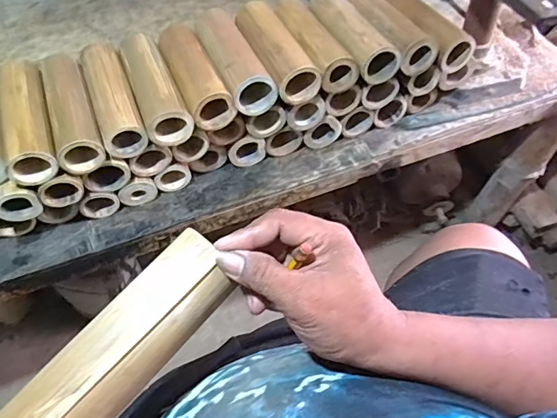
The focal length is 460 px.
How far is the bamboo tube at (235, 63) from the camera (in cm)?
62.3
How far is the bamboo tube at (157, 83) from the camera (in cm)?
60.6
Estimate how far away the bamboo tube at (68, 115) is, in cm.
58.1
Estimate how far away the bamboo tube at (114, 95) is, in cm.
59.8
